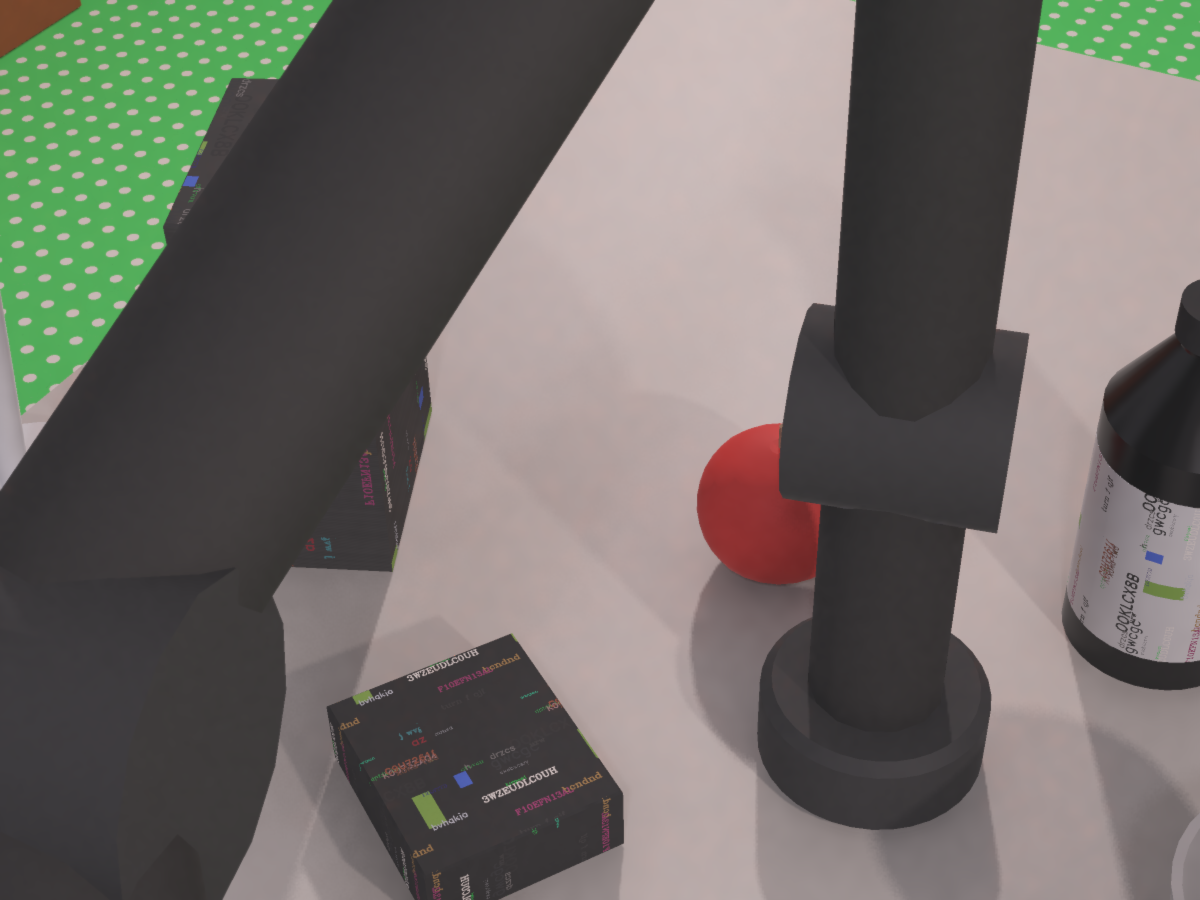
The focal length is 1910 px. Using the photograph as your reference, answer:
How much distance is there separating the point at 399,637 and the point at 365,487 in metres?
0.06

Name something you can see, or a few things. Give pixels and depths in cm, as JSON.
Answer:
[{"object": "box", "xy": [476, 775], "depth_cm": 64.0}]

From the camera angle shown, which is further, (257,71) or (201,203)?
(257,71)

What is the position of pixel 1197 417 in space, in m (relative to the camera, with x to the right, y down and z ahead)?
(0.197, -0.011, 0.630)

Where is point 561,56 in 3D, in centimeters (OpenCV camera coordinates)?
(-0.6, -6.6, 31.8)

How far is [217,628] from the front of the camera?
0.977 feet

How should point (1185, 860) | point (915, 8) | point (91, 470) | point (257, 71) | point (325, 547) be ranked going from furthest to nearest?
point (257, 71) > point (325, 547) > point (1185, 860) > point (915, 8) > point (91, 470)

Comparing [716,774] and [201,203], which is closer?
[201,203]

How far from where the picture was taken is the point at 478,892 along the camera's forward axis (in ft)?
2.06

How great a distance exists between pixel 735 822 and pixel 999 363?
0.20m

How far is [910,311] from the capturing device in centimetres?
52.6

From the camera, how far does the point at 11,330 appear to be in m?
2.22

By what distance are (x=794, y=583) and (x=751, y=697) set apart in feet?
0.20

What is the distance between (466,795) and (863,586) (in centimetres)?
15.0

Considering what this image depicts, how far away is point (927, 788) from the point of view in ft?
2.10

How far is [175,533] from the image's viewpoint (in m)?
0.29

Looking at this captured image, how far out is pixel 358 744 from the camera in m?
0.65

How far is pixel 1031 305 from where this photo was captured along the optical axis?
879mm
